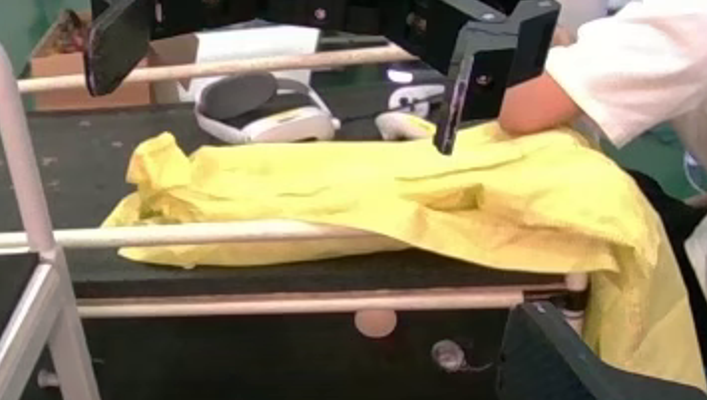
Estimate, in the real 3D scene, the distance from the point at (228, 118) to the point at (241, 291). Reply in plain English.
Looks like 445 mm.
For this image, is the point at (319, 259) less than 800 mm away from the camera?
No.
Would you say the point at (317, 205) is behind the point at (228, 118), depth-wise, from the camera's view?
No.
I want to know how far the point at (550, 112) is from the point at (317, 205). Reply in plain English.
Roughly 346 mm.
